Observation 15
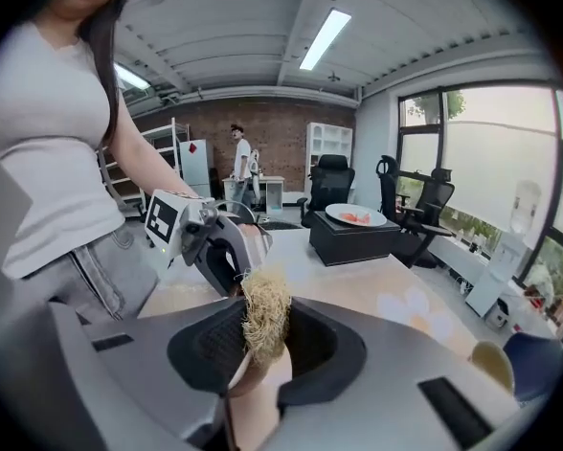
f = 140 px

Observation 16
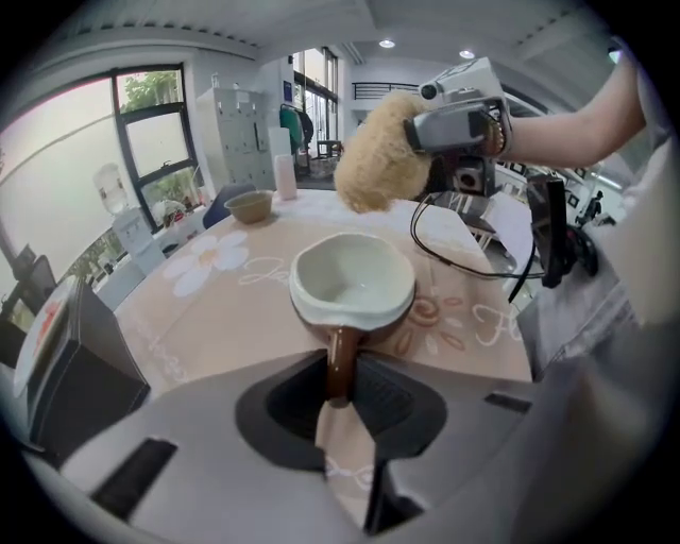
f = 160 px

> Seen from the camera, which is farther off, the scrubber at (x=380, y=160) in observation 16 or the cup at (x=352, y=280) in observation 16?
cup
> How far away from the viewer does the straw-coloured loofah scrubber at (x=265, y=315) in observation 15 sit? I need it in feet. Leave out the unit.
0.3
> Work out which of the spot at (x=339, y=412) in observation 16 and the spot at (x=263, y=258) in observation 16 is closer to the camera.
spot at (x=339, y=412) in observation 16
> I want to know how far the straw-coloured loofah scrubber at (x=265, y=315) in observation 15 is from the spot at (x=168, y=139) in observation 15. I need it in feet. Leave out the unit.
11.6
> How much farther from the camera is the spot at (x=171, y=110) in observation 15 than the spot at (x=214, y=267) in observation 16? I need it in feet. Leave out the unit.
6.2
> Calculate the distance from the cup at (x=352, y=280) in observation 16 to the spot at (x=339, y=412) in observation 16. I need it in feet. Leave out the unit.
0.4
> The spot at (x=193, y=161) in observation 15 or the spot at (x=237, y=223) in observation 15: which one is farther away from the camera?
spot at (x=193, y=161) in observation 15
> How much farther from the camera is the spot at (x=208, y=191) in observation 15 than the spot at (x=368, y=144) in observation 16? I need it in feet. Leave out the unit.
7.9
